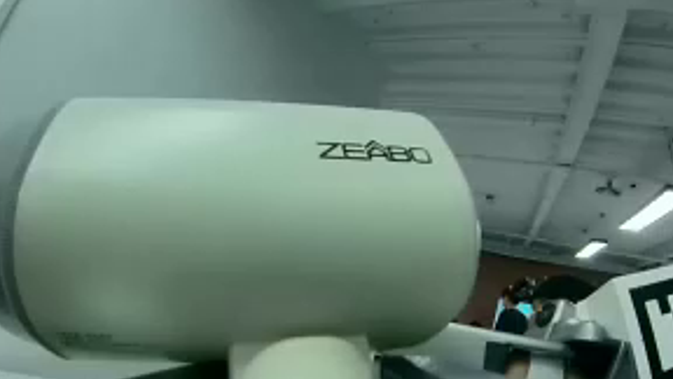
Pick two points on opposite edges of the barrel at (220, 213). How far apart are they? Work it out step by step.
True size ≈ 7.2 cm
Edge pixels: (220, 101), (220, 354)
Size in the image = 354 − 101 = 253 px
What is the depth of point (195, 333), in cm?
8.9
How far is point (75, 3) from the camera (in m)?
0.72
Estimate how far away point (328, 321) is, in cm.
9.2
